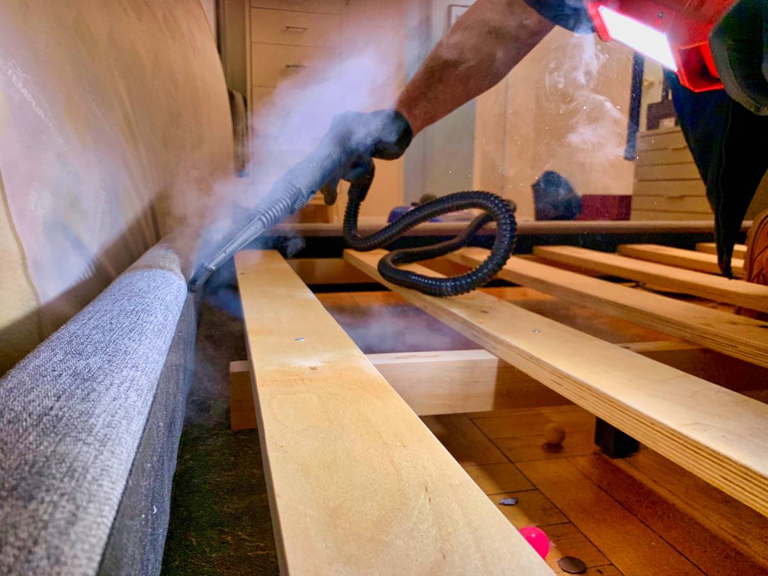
The black glove seen at (362, 144), length end to end (metres)? 0.23 m
the black glove seen at (362, 144) how wide
Answer in metres. 0.12 m
how far away is the wooden crossbeam seen at (448, 380) from the camera in this shot
Answer in metres. 1.35 m
Give an estimate of the distance between the wooden crossbeam seen at (448, 380) and the black glove seen at (362, 144). Answer in metres. 0.54 m
